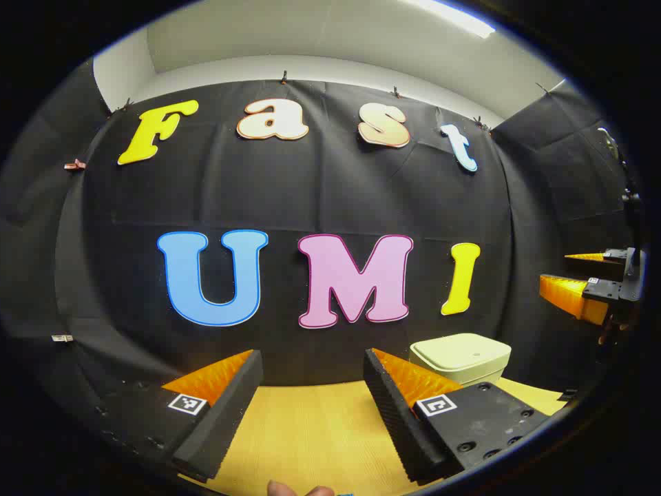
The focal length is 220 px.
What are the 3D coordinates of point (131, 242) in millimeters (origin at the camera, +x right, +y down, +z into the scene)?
(-633, -27, 491)

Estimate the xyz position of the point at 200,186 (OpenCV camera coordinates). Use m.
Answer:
(-0.376, -0.212, 0.545)

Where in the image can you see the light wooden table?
(309,427)

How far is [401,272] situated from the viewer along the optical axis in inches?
25.03

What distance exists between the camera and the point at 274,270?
577 millimetres

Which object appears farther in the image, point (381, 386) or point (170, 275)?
point (170, 275)

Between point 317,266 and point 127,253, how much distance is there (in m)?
0.629

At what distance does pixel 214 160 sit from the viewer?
556 millimetres

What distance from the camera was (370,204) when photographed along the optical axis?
617 millimetres

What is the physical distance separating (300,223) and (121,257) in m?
0.621

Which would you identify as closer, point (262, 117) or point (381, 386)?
point (381, 386)

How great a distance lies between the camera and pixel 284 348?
0.596 meters

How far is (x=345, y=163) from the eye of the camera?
24.25 inches

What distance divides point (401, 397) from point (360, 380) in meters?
0.761

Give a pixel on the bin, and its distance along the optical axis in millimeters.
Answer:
(460, 358), 341 millimeters

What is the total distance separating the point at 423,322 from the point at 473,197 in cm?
55.8

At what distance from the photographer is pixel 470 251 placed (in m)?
0.692

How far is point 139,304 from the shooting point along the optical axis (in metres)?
0.491

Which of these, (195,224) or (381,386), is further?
(195,224)
